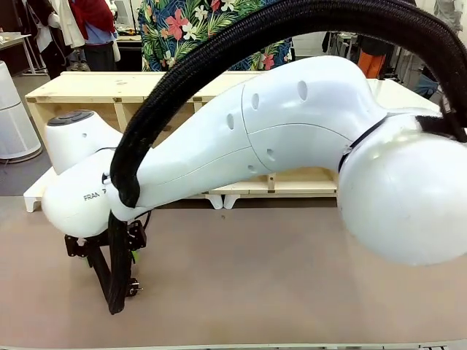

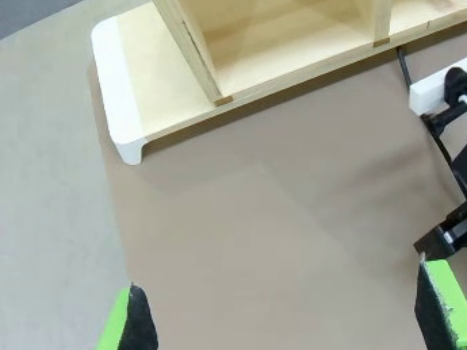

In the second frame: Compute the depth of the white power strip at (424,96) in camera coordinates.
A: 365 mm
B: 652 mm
A
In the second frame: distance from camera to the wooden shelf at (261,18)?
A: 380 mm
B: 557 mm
B
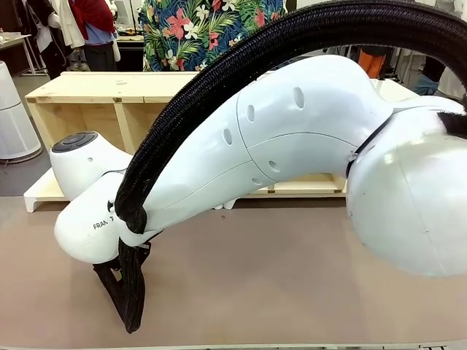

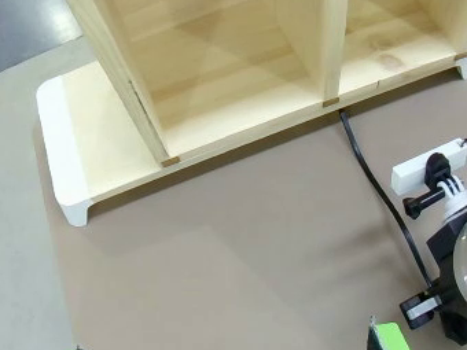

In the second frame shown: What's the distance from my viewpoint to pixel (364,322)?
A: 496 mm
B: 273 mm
A
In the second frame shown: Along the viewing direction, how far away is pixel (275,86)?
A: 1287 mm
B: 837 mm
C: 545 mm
C
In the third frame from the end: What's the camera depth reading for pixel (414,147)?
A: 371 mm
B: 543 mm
B
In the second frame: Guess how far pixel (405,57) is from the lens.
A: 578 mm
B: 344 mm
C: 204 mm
A
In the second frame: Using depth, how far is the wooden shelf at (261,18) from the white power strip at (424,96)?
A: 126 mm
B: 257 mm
B
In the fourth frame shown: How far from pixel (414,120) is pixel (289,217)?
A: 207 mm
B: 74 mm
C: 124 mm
A
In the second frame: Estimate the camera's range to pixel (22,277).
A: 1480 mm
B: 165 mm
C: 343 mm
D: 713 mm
A
